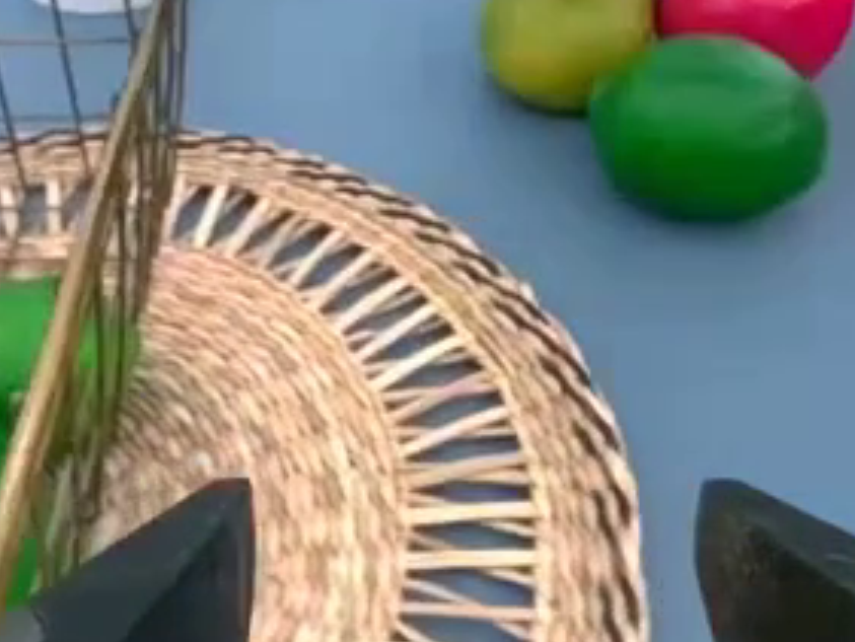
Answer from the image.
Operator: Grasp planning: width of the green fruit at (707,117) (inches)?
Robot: approximately 3.3 inches
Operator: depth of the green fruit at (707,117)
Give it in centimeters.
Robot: approximately 34.8 centimeters
